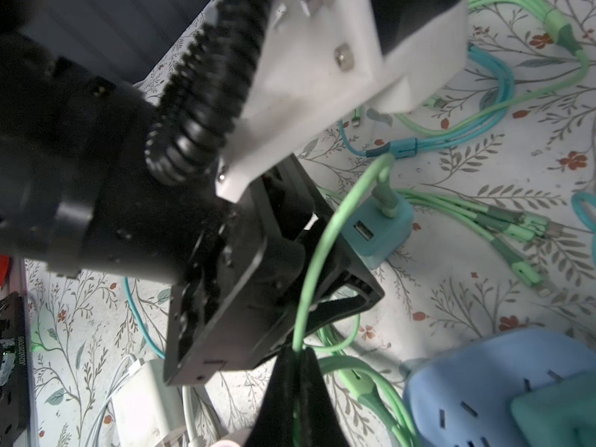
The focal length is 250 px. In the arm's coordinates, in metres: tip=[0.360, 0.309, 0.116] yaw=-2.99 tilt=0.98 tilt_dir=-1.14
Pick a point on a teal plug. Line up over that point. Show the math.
Teal plug: at (375, 235)
Where the gripper would land: (351, 354)
Offset right in the picture ≈ 0.032 m
Offset up in the picture ≈ 0.058 m
Picture right, in the arm's axes = (cos(yaw), sin(yaw)) = (cos(-2.99), sin(-2.99)) = (-0.989, -0.151)
Picture up, in the arm's axes = (-sin(yaw), cos(yaw)) = (0.151, -0.989)
Move = offset right · picture right + offset up · picture up = 0.032 · (-0.989, -0.151) + 0.058 · (0.151, -0.989) = (-0.023, -0.062) m
Goal = tip + move = (0.360, 0.309) + (-0.023, -0.062) = (0.337, 0.247) m
Distance to move = √((-0.023)² + (-0.062)²) = 0.066 m
Lined up already (within 0.02 m)? 0.066 ≥ 0.02, so no
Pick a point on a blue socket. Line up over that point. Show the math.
Blue socket: at (495, 386)
Where the gripper would land: (351, 354)
Offset right in the picture ≈ 0.077 m
Offset up in the picture ≈ -0.014 m
Picture right, in the arm's axes = (cos(yaw), sin(yaw)) = (cos(-2.99), sin(-2.99)) = (-0.989, -0.151)
Picture up, in the arm's axes = (-sin(yaw), cos(yaw)) = (0.151, -0.989)
Move = offset right · picture right + offset up · picture up = 0.077 · (-0.989, -0.151) + (-0.014) · (0.151, -0.989) = (-0.078, 0.002) m
Goal = tip + move = (0.360, 0.309) + (-0.078, 0.002) = (0.282, 0.311) m
Distance to move = √((-0.078)² + 0.002²) = 0.078 m
Lined up already (within 0.02 m)? 0.078 ≥ 0.02, so no
